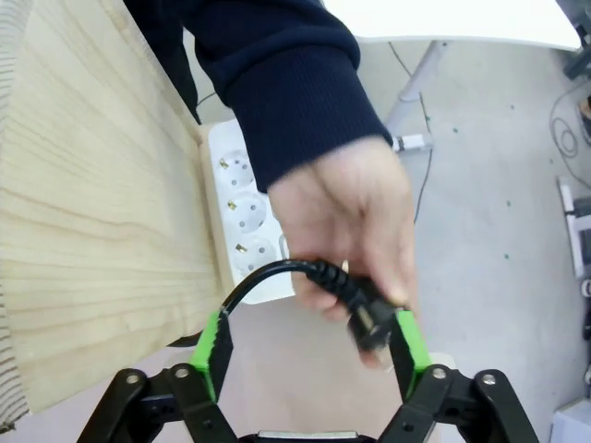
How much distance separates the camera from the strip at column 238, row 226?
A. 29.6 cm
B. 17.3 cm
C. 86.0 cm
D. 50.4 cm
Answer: A
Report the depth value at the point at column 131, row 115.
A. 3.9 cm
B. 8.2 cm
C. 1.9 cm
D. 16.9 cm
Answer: D
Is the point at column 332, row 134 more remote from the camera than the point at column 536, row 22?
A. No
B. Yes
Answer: A
